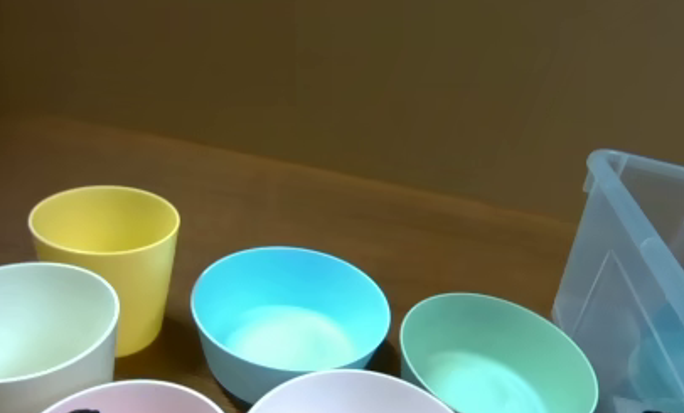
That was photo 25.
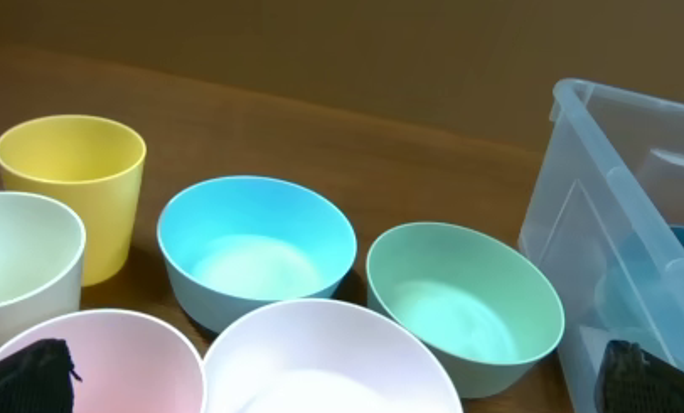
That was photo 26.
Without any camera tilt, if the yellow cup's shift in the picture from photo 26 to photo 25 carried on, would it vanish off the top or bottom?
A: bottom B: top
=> A
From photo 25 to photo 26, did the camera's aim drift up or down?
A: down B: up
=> A
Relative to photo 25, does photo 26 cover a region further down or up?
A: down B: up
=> A
